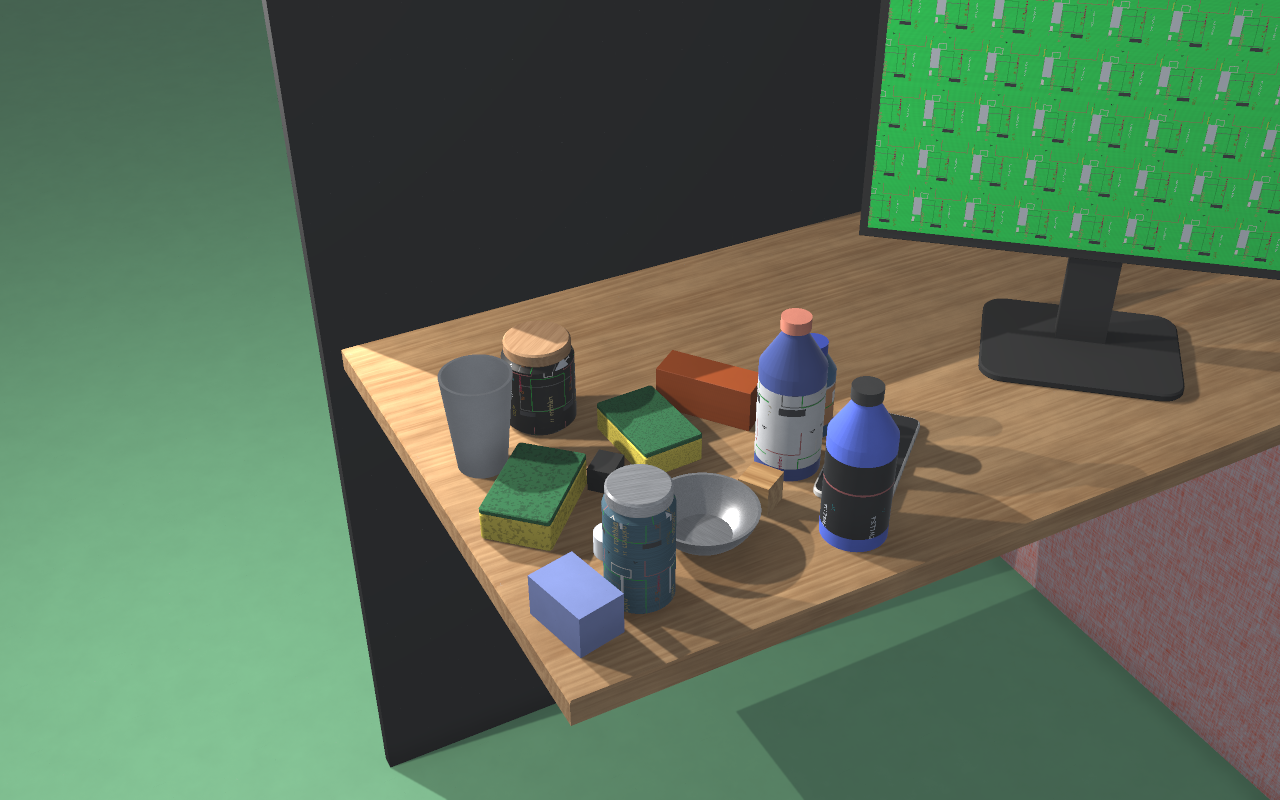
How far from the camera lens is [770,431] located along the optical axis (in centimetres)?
138.0

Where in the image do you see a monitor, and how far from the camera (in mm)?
[1080,162], 1468 mm

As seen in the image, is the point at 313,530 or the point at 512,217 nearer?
the point at 512,217

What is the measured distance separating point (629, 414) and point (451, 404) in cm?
19.3

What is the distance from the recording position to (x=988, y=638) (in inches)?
90.50

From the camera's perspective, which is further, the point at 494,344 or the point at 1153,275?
the point at 1153,275

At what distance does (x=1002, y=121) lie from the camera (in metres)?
1.463

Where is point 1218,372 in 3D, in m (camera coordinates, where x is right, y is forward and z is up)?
(0.645, 1.561, 0.031)

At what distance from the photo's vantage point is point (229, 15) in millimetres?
4731

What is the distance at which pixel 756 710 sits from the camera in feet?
7.131

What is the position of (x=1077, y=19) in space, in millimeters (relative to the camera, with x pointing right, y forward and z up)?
(433, 1387, 377)

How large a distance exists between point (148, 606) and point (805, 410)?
57.48 inches

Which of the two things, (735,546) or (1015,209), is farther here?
(1015,209)

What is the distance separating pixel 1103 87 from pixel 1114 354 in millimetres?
314

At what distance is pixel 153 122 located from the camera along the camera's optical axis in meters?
4.012

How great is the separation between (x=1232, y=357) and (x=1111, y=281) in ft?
0.577

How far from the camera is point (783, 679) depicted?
2.227 m

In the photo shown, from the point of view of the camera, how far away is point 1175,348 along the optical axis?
1.583 meters
